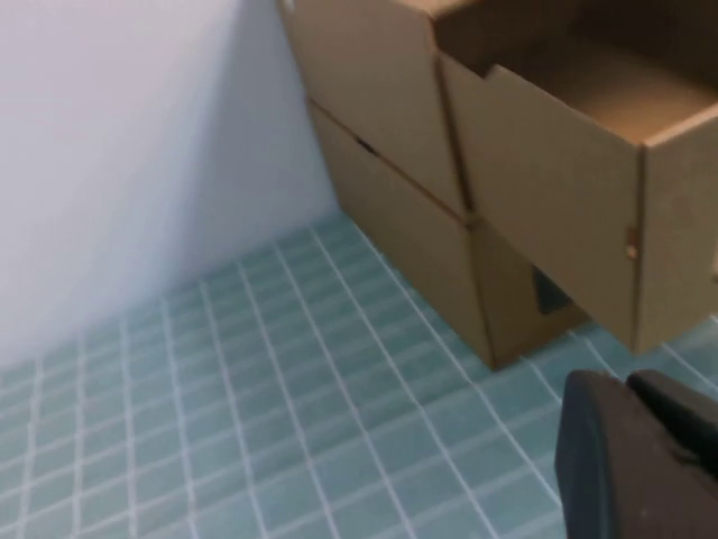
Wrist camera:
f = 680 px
### What's the z-distance of point (367, 317) from the camera in meters? No need to be exact.
0.63 meters.

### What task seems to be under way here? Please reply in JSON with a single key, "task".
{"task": "unclear, possibly handling or stacking cardboard boxes"}

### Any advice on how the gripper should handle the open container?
Grip gently; avoid crushing its sides.

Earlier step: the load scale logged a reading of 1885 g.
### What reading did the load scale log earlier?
The load scale logged 1885 g.

### Tell me the distance between the camera and the white wall at (122, 145). Measure in meters. No need to be exact.
0.67 meters.

### how far apart point (618, 192) and the white wall at (122, 145)
Measure in meters. No need to be exact.
0.51 meters.

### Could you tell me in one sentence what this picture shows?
Brown cardboard boxes, one of them open at the top, are next to a pale wall on a blue-green tiled surface, with a dark gripper part at the lower right.

